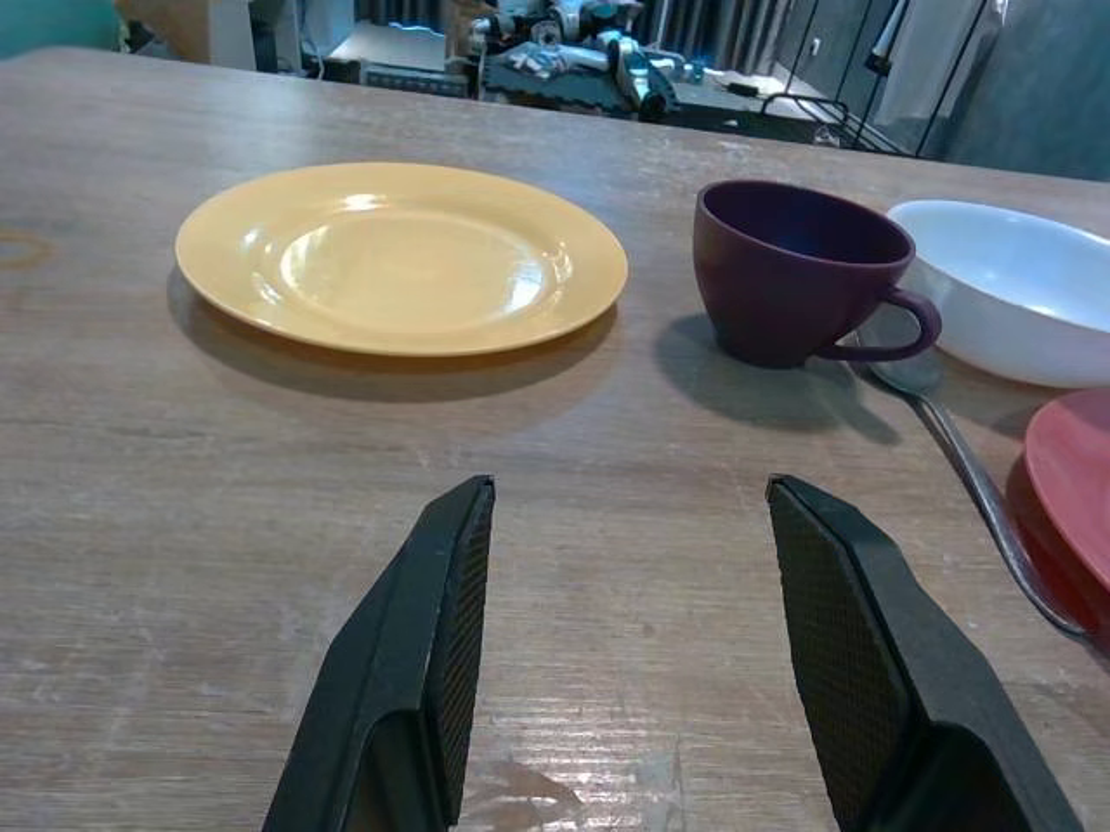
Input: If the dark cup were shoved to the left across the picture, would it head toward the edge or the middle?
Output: the middle
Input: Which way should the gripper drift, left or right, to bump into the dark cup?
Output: right
